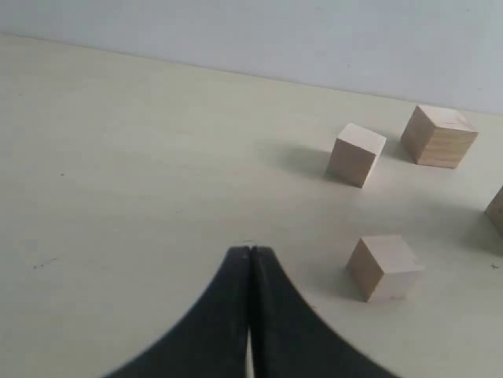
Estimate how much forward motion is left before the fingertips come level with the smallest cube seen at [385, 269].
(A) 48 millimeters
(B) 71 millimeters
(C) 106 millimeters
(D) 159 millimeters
D
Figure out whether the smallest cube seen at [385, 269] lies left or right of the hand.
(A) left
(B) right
B
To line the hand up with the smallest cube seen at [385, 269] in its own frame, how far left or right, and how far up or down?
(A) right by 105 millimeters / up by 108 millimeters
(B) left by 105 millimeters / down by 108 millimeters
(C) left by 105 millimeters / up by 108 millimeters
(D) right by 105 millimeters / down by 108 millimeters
D
